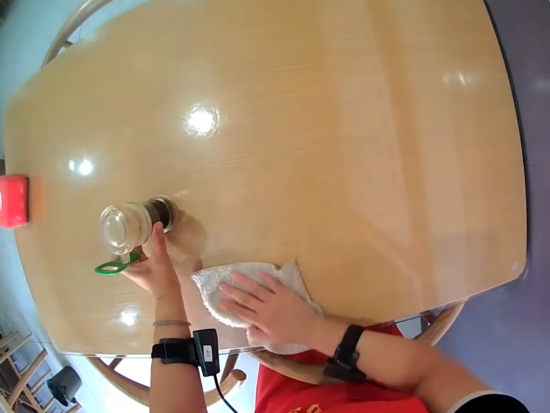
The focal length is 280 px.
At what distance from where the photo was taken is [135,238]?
33.2 cm

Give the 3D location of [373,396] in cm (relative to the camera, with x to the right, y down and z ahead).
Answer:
(13.8, 29.8, 35.0)

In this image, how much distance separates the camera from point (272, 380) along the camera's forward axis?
1.836 feet

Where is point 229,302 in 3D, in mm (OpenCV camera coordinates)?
(-78, 155, 444)

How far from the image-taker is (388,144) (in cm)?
105.9

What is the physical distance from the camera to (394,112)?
976mm

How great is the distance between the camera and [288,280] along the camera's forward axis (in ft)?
1.42

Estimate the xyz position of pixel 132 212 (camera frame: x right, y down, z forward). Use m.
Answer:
(-0.183, 0.005, 0.329)

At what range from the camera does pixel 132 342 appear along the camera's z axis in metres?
0.53

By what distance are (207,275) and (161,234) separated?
114 millimetres

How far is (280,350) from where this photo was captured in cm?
44.2

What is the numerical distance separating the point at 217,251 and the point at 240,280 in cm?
6.5

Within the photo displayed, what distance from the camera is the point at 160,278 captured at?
1.251ft

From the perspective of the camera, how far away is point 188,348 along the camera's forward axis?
1.178 feet

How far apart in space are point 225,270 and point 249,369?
2.433 feet
